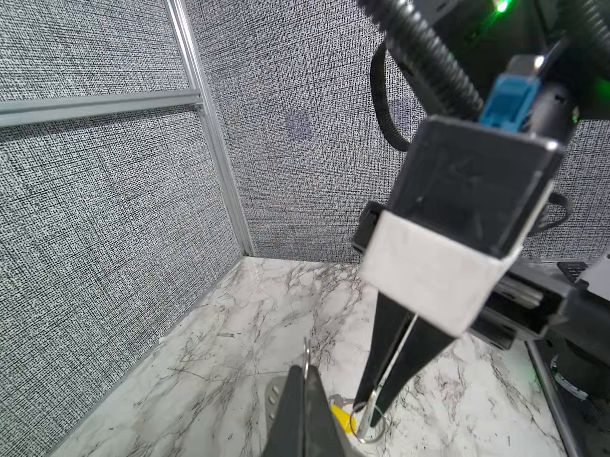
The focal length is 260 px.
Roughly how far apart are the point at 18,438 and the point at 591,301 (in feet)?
2.757

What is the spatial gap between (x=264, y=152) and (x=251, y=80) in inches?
6.75

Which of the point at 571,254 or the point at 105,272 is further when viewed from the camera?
the point at 571,254

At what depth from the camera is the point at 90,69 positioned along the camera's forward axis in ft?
1.596

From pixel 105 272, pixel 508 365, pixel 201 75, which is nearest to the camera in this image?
pixel 508 365

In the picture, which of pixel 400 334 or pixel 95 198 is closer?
pixel 400 334

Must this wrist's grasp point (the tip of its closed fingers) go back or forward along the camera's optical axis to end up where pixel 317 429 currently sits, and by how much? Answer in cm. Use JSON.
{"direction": "back", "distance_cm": 2.8}

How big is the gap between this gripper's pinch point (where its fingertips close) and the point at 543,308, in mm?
115

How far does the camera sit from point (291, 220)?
0.808 metres

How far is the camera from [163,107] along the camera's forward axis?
628 mm

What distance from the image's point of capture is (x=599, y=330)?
0.293 m

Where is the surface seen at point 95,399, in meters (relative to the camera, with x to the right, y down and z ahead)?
(-0.414, 0.316, 0.489)

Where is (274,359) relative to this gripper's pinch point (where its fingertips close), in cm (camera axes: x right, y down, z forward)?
(-5.6, 18.4, 39.2)

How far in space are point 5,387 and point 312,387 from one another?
0.598 meters

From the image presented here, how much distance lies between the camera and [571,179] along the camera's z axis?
1.719 feet

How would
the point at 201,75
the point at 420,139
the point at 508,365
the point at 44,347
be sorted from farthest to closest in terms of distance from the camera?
the point at 201,75, the point at 44,347, the point at 508,365, the point at 420,139

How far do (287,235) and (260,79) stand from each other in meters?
0.421

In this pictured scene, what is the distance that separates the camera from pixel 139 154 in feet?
1.897

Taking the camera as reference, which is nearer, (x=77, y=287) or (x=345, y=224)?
(x=77, y=287)

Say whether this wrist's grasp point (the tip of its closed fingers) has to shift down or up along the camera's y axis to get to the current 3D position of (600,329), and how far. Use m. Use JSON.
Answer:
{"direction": "down", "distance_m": 0.055}

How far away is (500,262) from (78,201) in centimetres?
63.3

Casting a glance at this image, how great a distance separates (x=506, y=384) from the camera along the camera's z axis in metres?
0.381

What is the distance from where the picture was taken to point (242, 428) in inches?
15.25

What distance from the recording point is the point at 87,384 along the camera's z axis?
1.577 feet

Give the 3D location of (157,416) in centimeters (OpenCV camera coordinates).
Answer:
(-25.4, 30.2, 42.6)

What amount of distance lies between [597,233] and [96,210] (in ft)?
3.395

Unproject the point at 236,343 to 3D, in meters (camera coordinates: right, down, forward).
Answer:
(-0.146, 0.230, 0.536)
